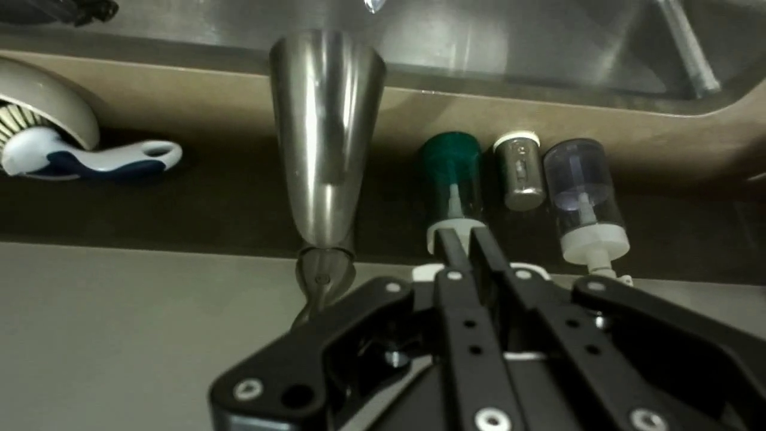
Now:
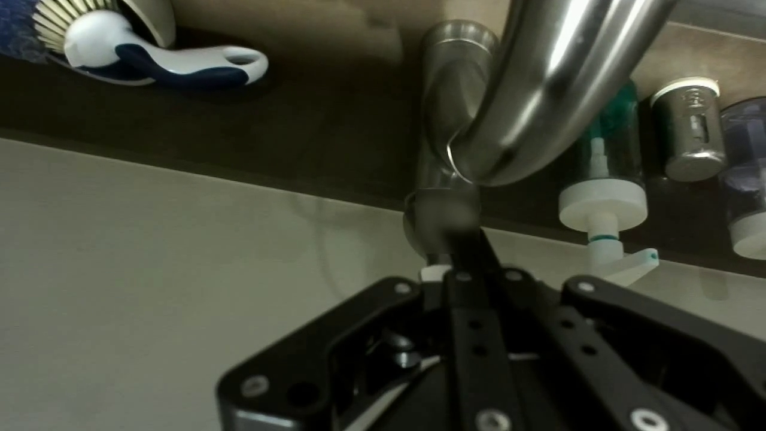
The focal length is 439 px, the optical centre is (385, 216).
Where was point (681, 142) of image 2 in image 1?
[512, 182]
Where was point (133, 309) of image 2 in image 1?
[79, 374]
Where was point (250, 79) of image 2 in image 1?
[167, 166]
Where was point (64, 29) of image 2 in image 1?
[2, 146]
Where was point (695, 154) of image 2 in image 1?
[521, 191]
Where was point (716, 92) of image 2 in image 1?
[534, 140]
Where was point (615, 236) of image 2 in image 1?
hidden
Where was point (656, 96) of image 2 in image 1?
[494, 146]
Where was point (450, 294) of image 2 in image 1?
on the gripper
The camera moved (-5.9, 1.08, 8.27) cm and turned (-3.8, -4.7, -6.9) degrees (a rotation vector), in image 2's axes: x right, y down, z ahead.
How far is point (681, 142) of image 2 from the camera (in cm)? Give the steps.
In image 1: (512, 182)
Lens distortion: small
With the camera's turn undone = (512, 182) rotated by (3.8, 4.7, 6.9) degrees = (558, 170)
Shift in x = 558 - 681 = -123 px
Pixels from centre = 558 - 385 = 173 px
Depth = (focal length * move right - pixels from centre * move ahead) / shift = (439 * (-5.9) - 173 * 8.27) / (-123) = (-2590.1 - 1430.71) / (-123) = -4020.81 / (-123) = 32.7 cm
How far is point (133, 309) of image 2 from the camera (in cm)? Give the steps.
In image 1: (79, 374)
Lens distortion: small
With the camera's turn undone = (79, 374) rotated by (3.8, 4.7, 6.9) degrees = (121, 302)
Shift in x = 121 - 133 = -12 px
Pixels from centre = 121 - 385 = -264 px
Depth = (focal length * move right - pixels from centre * move ahead) / shift = (439 * (-5.9) - (-264) * 8.27) / (-12) = (-2590.1 - (-2183.28)) / (-12) = -406.82 / (-12) = 33.9 cm
